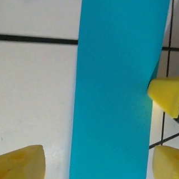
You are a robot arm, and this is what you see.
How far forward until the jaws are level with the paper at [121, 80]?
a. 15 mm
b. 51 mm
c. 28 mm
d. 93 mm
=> d. 93 mm
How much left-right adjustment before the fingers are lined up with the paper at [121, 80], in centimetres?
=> 2.0 cm right
